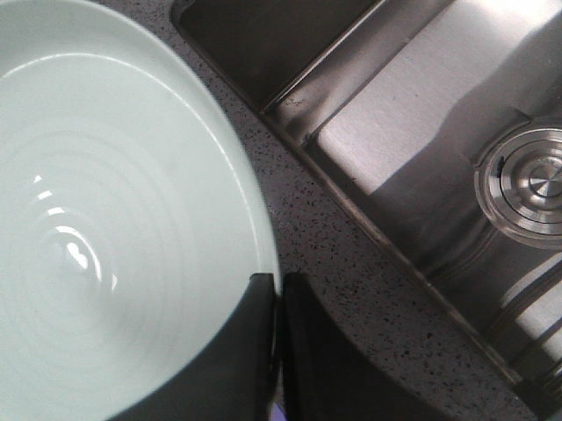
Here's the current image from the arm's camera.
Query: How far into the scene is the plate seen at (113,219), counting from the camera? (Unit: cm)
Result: Its depth is about 14.1 centimetres.
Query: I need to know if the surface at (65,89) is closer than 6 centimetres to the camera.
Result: No
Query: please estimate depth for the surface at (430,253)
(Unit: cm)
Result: Approximately 46.4 centimetres.
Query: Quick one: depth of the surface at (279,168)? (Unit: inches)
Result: It's 11.6 inches away.
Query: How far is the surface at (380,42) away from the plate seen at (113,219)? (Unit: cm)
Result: approx 47.0 centimetres
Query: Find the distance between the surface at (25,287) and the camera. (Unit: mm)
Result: Maybe 149 millimetres.
